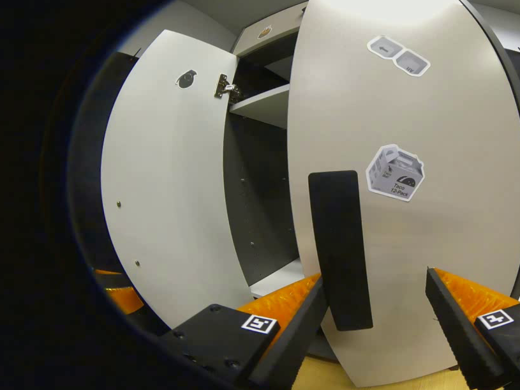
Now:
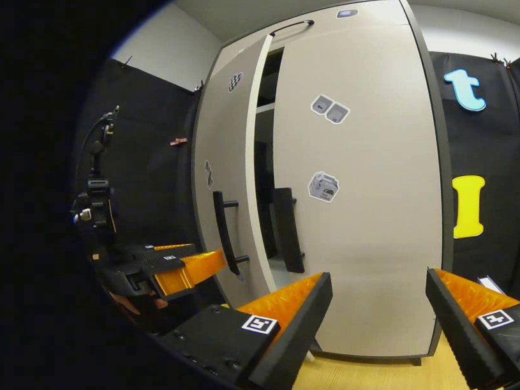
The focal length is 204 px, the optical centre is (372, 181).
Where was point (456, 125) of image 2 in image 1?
hidden
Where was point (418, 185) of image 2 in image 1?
[507, 168]
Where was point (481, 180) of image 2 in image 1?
hidden
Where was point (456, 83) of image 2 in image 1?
hidden
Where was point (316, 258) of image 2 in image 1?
[377, 265]
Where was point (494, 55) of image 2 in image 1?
out of view
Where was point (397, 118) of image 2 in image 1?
[479, 89]
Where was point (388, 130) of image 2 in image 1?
[471, 101]
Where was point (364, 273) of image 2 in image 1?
hidden
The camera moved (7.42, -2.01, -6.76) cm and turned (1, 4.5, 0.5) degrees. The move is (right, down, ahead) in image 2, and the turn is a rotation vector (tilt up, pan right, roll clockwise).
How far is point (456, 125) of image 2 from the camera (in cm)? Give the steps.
Same point in image 1: hidden, so can't triangulate
Estimated depth ≈ 82.1 cm
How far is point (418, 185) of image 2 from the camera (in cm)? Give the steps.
Same point in image 1: (507, 168)
Lens distortion: too large to triangulate
Estimated depth ≈ 27.3 cm
